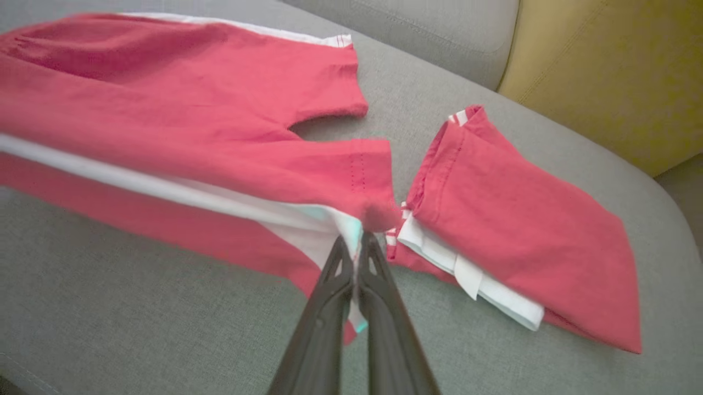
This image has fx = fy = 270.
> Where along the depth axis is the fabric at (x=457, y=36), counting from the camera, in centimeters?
47.1 centimetres.
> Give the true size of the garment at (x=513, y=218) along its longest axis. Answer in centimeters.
21.9 centimetres.
